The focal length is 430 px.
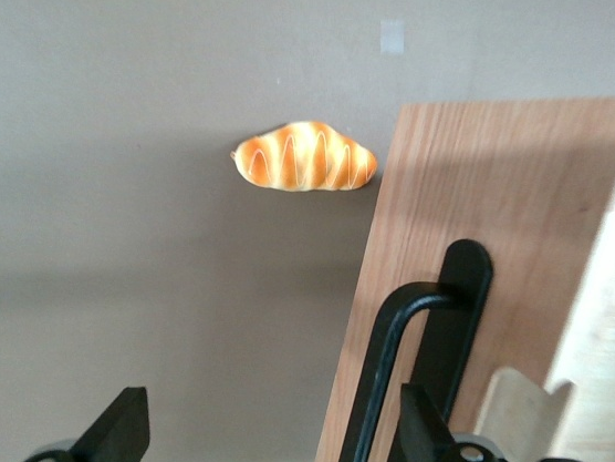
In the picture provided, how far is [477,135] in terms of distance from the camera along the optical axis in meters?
0.183

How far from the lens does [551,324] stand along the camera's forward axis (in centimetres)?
13.7

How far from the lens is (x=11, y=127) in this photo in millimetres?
336

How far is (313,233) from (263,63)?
165 mm

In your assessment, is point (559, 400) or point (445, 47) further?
point (445, 47)

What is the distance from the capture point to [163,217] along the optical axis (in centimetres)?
38.7

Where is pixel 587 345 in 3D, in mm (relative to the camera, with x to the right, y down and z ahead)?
(89, 36, 136)

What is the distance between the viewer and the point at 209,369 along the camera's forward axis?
439 mm

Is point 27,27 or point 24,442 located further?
point 24,442

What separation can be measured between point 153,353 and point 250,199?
179 millimetres

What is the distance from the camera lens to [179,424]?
44.7cm

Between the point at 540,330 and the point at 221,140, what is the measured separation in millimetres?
310

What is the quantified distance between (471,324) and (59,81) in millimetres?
349

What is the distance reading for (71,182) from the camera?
1.176ft

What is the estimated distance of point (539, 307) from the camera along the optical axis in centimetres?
14.2

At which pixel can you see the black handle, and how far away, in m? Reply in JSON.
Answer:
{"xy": [385, 345], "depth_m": 0.169}

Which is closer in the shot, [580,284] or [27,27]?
[580,284]

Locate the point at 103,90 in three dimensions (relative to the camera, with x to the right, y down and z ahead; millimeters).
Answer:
(-167, -115, 348)
